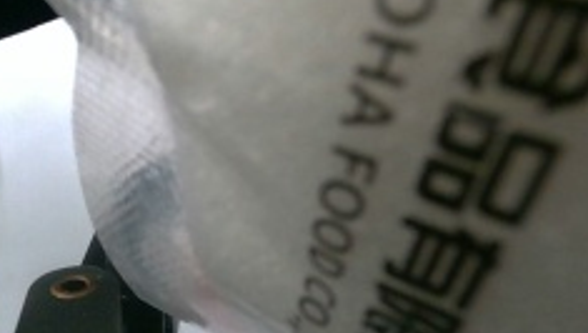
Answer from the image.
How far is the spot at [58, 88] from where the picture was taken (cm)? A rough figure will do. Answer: 31 cm.
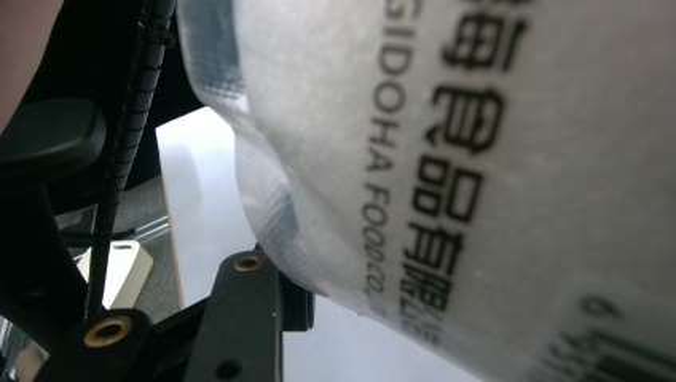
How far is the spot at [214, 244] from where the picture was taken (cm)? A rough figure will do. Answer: 26 cm.
